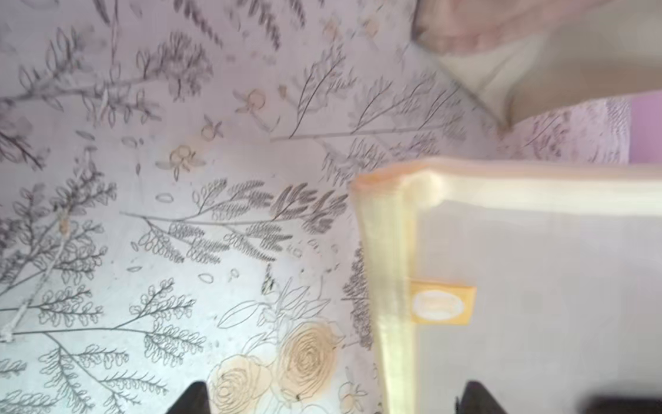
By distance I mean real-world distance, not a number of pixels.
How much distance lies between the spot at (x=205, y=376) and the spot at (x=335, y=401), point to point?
around 8.0 cm

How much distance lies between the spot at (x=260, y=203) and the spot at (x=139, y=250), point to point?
around 5.3 cm

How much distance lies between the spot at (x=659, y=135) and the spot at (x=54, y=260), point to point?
around 73.4 cm

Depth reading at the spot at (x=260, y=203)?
around 18.3 cm

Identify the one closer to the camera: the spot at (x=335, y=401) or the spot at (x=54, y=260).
the spot at (x=54, y=260)

